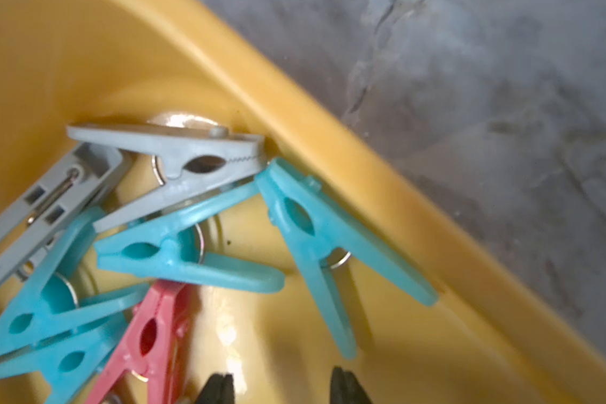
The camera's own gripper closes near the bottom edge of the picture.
How much do I need to move up or down, in my own frame, to center the gripper on the pins at (x=165, y=250)? Jog 26 mm up.
How far do the fingertips need to slide left or right to match up with the red pin at (x=149, y=350)? 41 mm to the left.
Does reaching the pins at (x=165, y=250) mean moving the hand left or right? Easy: left.
With 9.8 mm more along my pointing direction, would I still be short of the pins at (x=165, y=250)? (yes/no) Yes.
what's the forward distance to the red pin at (x=149, y=350) from the fingertips along the tool axis 14 mm forward.
